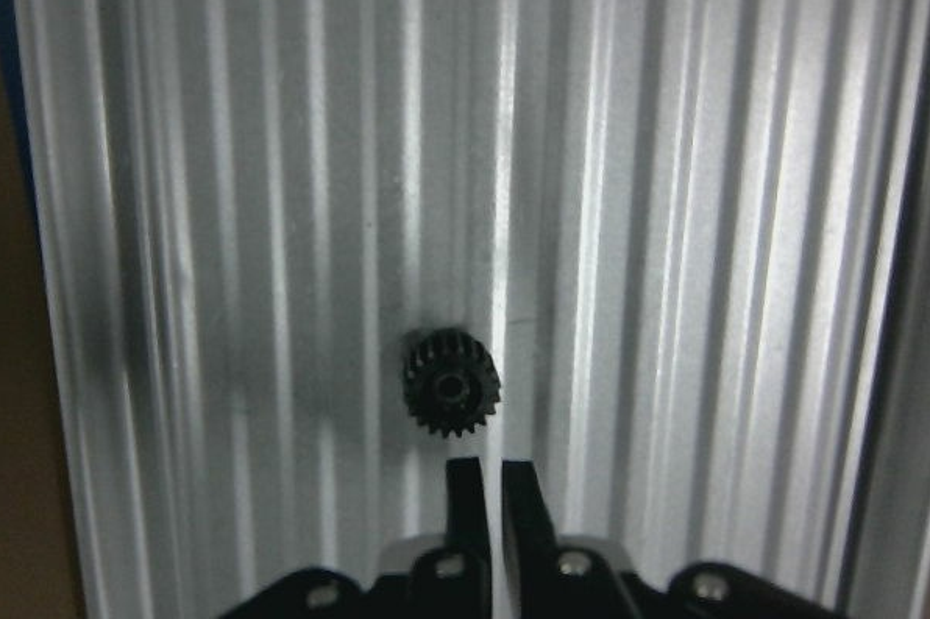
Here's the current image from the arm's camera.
How far must I translate sideways so my jaws align with the small black bearing gear? (in cm)

left: 1

For the small black bearing gear, give the up-or-down offset from the gripper's boresight in the wrist image. (in cm)

up: 3

